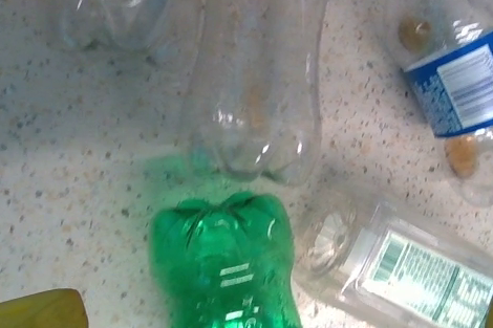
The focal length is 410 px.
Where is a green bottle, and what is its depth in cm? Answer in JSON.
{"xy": [232, 311], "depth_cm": 15.6}
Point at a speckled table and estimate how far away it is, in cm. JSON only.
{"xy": [48, 186], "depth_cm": 18.6}
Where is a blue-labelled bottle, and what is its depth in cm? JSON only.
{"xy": [468, 81], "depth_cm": 19.4}
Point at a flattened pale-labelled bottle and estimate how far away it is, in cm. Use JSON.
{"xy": [415, 280], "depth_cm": 17.7}
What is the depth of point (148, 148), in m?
0.20
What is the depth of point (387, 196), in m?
0.24
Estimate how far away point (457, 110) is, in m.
0.20
